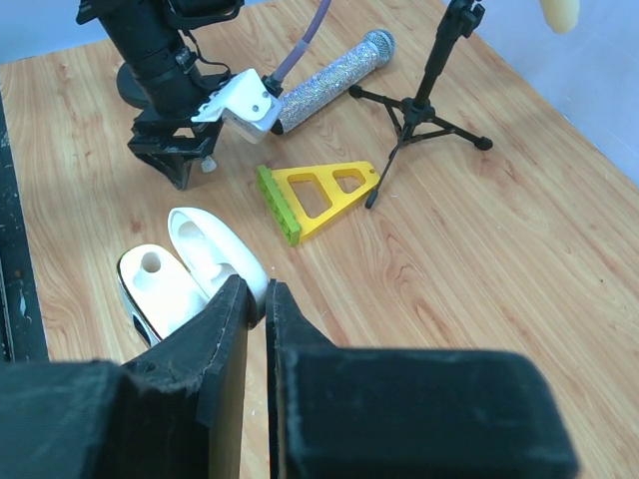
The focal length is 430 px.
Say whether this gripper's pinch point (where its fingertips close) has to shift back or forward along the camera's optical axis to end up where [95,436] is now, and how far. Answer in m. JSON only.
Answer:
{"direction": "back", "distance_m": 0.114}

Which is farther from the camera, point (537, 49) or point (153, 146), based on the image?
point (537, 49)

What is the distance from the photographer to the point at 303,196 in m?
0.51

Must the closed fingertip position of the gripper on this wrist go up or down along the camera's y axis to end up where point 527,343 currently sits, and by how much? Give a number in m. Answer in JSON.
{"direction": "down", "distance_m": 0.088}

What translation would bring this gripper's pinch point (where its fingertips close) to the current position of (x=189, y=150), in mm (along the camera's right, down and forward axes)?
(-100, -100, 239)

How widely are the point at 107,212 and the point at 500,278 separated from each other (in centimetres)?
44.6

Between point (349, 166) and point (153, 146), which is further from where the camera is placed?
point (349, 166)

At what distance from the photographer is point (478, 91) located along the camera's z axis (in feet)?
2.10

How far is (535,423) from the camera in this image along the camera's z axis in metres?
0.03

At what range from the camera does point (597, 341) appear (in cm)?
46.4

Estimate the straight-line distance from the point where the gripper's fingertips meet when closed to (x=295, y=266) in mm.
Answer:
316

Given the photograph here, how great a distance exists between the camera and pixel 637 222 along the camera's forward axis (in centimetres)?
54.8

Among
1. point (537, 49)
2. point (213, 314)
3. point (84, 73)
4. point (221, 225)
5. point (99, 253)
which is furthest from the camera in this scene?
point (537, 49)

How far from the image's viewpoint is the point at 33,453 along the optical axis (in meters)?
0.03

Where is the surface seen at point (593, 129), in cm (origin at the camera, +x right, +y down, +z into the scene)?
(36.0, -14.6, 60.2)

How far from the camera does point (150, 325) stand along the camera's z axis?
137 mm

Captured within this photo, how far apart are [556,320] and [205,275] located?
1.430 ft

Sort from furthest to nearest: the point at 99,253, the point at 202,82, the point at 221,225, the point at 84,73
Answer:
the point at 84,73, the point at 99,253, the point at 202,82, the point at 221,225

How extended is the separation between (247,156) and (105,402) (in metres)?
0.52

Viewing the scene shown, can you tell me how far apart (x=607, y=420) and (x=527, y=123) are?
379 millimetres

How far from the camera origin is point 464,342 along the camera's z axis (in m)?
0.45

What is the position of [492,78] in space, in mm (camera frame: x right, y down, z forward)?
(253, -238, 655)

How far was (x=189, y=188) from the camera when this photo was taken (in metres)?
0.50

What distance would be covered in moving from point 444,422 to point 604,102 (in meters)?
0.67

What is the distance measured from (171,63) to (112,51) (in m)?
0.32

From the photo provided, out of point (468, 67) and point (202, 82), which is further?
point (468, 67)

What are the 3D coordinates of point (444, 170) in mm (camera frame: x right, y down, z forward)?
(155, -87, 556)
